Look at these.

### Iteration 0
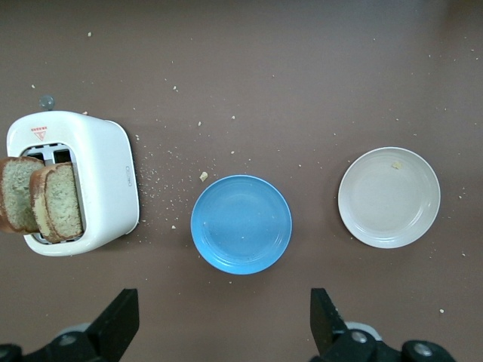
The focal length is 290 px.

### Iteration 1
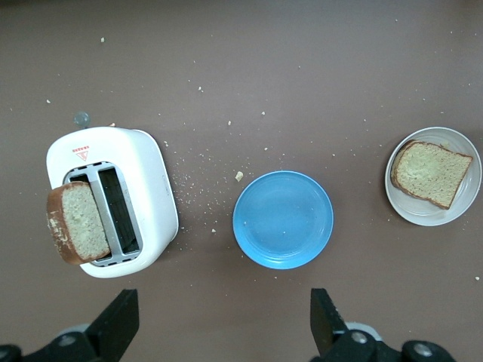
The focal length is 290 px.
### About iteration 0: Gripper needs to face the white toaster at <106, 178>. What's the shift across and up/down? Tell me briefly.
0.210 meters left and 0.045 meters up.

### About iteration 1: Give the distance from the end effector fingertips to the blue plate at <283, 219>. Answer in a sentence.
It's 0.435 meters.

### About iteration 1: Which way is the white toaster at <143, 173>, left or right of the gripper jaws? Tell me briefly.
left

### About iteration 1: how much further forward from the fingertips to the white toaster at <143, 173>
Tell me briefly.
Estimated 0.271 meters.

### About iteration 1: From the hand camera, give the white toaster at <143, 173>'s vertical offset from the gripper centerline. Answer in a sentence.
Nudge it 0.054 meters up.

